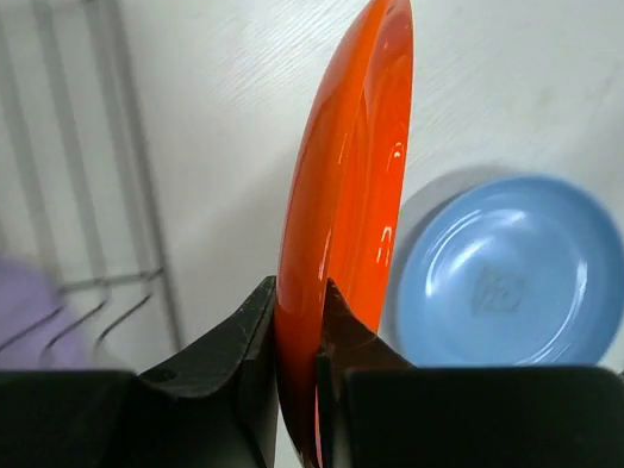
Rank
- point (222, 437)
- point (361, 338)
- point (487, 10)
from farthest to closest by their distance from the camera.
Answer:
point (487, 10), point (361, 338), point (222, 437)

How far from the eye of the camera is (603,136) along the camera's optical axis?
0.38 metres

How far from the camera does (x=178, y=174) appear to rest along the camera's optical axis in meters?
0.34

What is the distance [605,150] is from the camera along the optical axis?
379mm

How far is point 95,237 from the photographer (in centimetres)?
34.1

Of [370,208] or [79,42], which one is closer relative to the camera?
[370,208]

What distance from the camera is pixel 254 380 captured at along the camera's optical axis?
0.08 m

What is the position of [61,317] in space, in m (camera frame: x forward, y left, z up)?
(0.351, 0.190, -0.063)

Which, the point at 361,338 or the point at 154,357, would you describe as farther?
the point at 154,357

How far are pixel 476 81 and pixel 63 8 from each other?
297 mm

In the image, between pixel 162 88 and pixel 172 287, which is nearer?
pixel 162 88

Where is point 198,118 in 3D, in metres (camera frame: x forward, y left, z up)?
(0.334, 0.081, 0.083)

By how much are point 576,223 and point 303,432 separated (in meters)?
0.36

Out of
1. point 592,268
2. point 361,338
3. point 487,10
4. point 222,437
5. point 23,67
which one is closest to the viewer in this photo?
point 222,437

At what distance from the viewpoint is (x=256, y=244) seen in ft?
1.17

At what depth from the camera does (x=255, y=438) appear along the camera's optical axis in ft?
0.28

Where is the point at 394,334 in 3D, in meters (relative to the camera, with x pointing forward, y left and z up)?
(0.375, -0.067, -0.081)

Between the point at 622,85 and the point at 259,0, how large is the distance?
0.29 metres

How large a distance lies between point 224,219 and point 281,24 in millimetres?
146

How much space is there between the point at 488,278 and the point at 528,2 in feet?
0.70

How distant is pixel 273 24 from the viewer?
0.33m

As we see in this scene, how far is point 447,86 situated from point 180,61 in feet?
0.65

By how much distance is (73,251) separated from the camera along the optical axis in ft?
1.12
